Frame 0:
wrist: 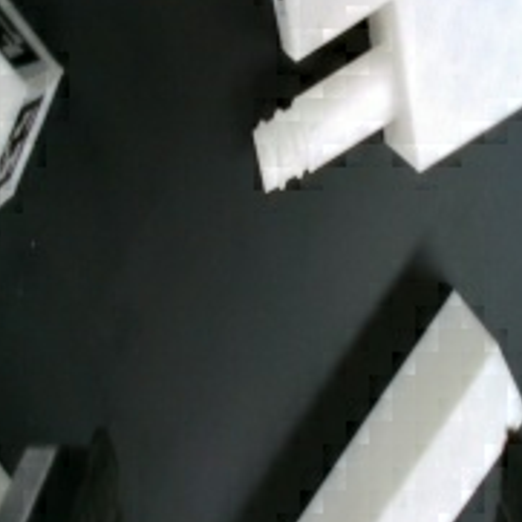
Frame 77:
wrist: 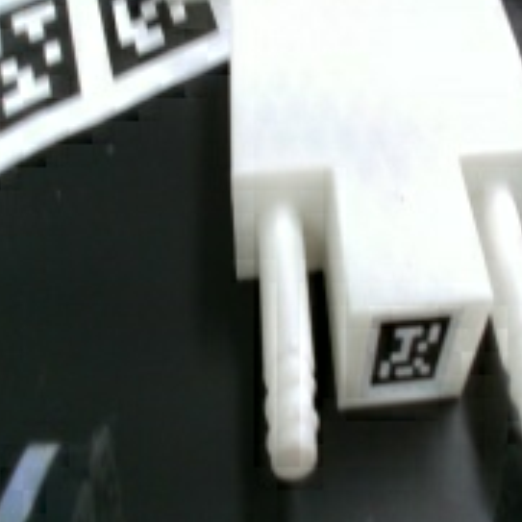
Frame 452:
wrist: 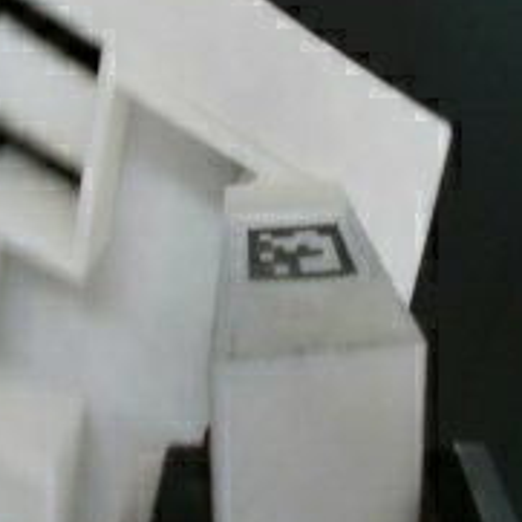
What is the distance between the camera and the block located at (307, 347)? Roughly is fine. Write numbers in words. Six centimetres
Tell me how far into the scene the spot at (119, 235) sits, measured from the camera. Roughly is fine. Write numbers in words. Fifteen centimetres
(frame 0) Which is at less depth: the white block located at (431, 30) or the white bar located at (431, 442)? The white block
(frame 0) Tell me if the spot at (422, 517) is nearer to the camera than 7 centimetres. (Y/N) N
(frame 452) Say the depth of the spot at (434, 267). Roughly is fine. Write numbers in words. Sixteen centimetres
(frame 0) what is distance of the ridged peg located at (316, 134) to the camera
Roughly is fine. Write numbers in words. Fourteen centimetres
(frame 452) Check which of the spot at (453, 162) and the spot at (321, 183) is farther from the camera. The spot at (453, 162)
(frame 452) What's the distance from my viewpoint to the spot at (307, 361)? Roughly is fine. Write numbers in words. Six centimetres
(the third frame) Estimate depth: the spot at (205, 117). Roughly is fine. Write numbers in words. Twelve centimetres
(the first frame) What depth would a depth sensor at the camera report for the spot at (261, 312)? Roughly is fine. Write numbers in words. Seventeen centimetres
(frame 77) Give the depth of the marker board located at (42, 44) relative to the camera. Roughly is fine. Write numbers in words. Twenty centimetres
